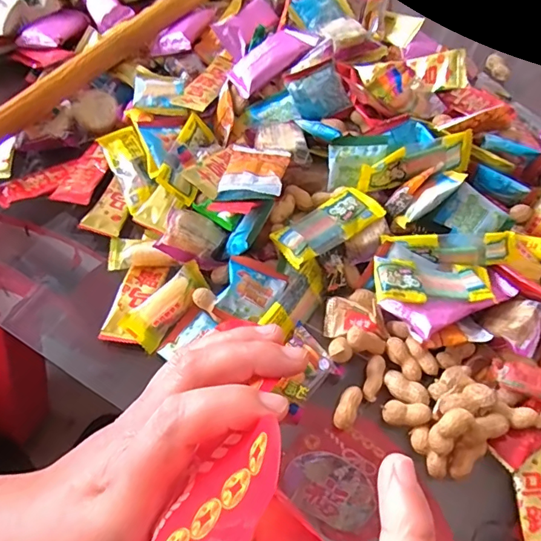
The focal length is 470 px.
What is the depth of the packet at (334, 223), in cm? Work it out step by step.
Opposite edges: (282, 254), (371, 197)
True span ≈ 8.4 cm
Span in the image = √((371 - 282)² + (254 - 197)²) = 106 px
Distance from the camera = focal length × true span / span in the image = 470 × 8.4 / 106 = 37.2 cm
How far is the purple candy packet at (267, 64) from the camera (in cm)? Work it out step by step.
Opposite edges: (240, 95), (316, 34)
True span ≈ 9.3 cm
Span in the image = √((316 - 240)² + (95 - 34)²) = 97 px
Distance from the camera = focal length × true span / span in the image = 470 × 9.3 / 97 = 45.1 cm
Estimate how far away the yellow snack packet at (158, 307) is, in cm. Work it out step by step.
Opposite edges: (198, 267), (132, 336)
True span ≈ 7.4 cm
Span in the image = √((198 - 132)² + (336 - 267)²) = 95 px
Distance from the camera = focal length × true span / span in the image = 470 × 7.4 / 95 = 36.6 cm
